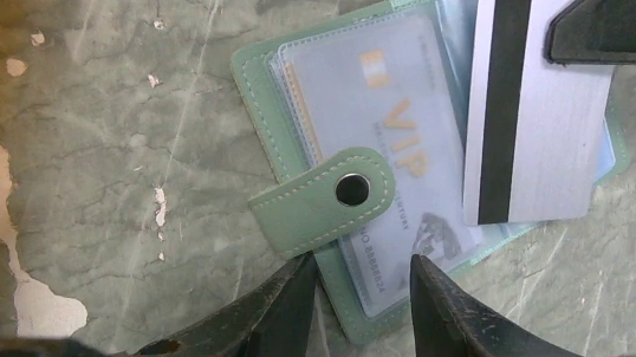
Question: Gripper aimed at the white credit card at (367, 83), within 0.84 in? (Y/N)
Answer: N.

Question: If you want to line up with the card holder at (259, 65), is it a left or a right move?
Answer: Left.

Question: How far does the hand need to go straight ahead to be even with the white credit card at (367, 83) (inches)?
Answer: 1.8 in.

